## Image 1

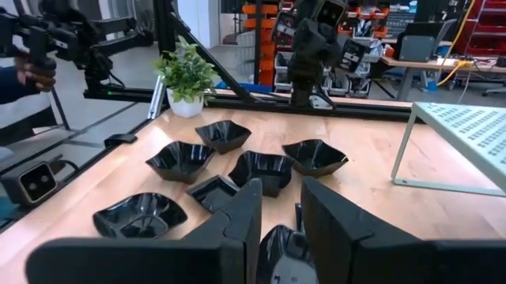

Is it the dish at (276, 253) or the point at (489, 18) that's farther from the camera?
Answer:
the point at (489, 18)
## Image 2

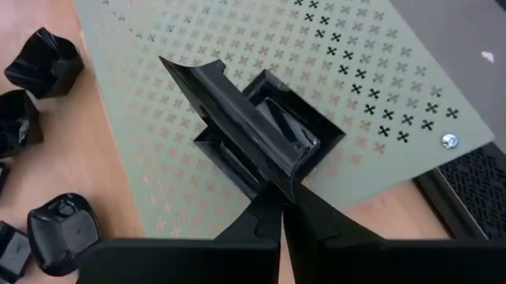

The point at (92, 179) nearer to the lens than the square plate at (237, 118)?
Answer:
nope
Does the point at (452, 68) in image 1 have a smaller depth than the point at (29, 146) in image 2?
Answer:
nope
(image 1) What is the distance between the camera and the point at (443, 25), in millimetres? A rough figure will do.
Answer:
2013 millimeters
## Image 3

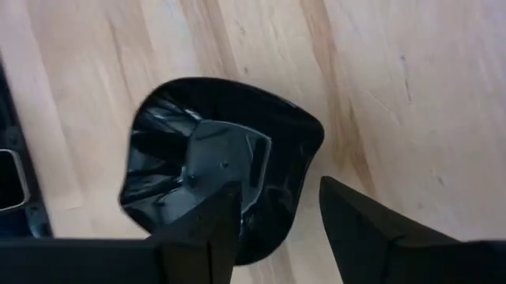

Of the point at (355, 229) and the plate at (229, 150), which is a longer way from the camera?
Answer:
the plate at (229, 150)
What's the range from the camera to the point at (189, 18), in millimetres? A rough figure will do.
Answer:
129 millimeters
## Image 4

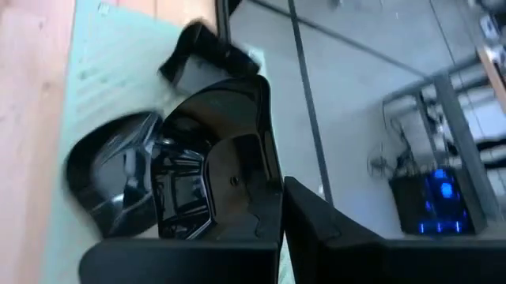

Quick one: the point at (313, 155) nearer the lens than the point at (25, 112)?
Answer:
nope
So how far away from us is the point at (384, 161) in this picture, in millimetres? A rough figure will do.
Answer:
2222 millimeters
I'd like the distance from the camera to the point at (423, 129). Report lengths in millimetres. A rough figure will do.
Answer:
2458 millimeters
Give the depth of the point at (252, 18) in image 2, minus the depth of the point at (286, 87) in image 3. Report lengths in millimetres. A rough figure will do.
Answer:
75 millimeters
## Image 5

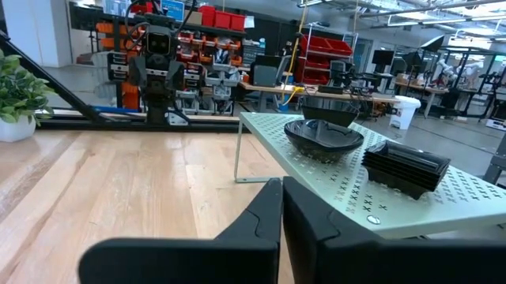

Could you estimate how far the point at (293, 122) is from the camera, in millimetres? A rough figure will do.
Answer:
324 millimeters
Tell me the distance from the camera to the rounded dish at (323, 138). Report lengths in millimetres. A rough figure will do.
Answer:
285 millimeters
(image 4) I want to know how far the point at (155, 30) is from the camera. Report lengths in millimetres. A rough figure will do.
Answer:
278 millimeters
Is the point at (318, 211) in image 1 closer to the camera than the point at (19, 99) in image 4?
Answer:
yep
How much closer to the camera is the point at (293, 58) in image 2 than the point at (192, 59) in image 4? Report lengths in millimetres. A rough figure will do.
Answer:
81 millimeters
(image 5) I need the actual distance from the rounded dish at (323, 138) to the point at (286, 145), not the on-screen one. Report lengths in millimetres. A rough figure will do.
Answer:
50 millimeters
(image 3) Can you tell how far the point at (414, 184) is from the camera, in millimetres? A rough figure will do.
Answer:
100 millimeters
